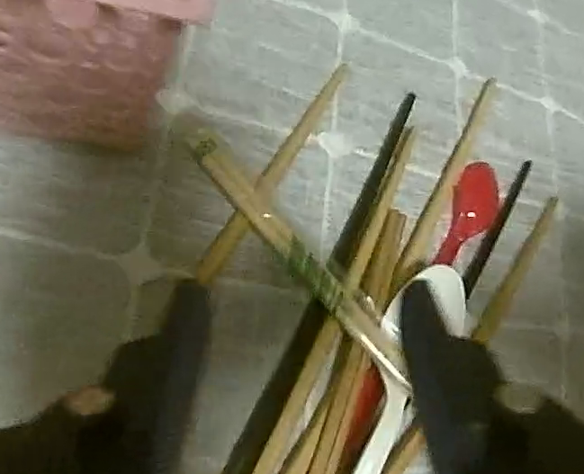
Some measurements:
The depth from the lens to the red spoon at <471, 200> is 26.5 cm.
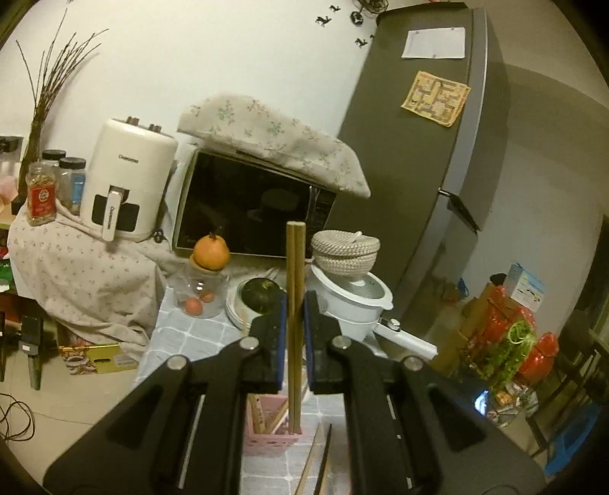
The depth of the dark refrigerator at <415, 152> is 69.5 cm.
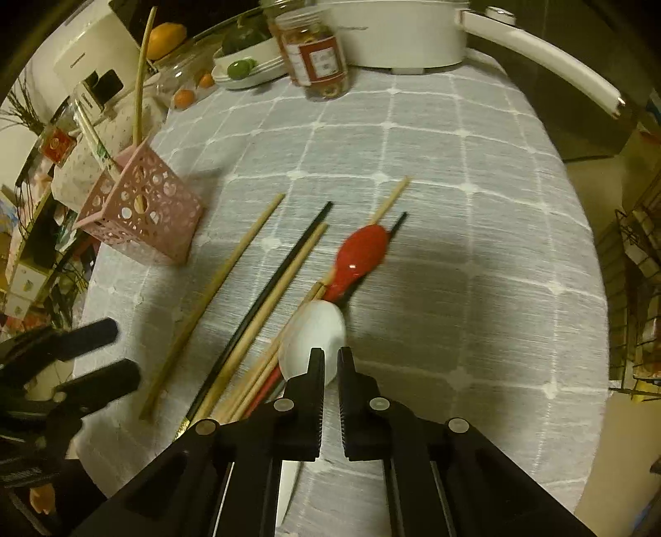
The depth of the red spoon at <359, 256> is 15.8 cm.
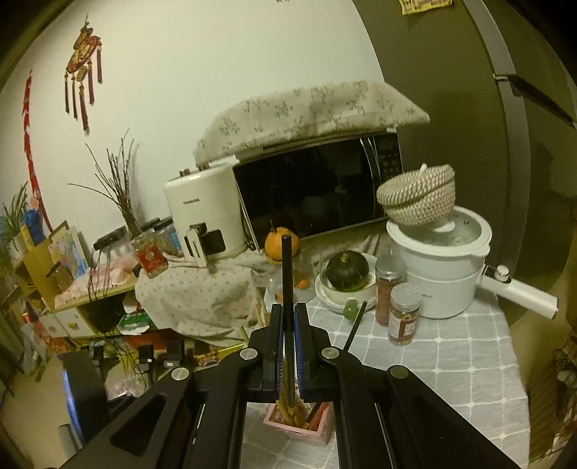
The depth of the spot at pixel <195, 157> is 42.7 cm.
